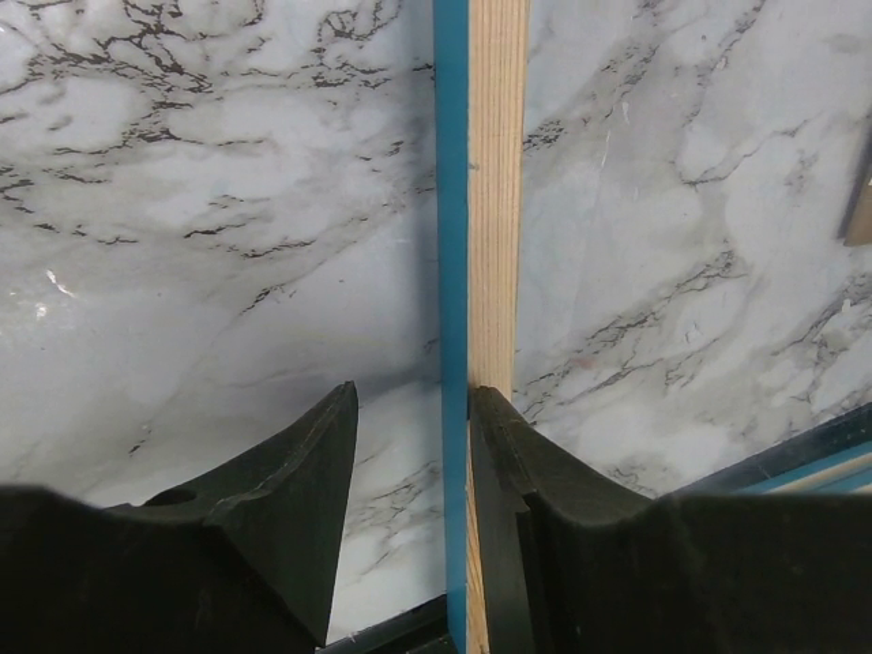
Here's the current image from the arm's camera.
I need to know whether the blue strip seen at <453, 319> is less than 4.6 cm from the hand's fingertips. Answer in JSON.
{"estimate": true}
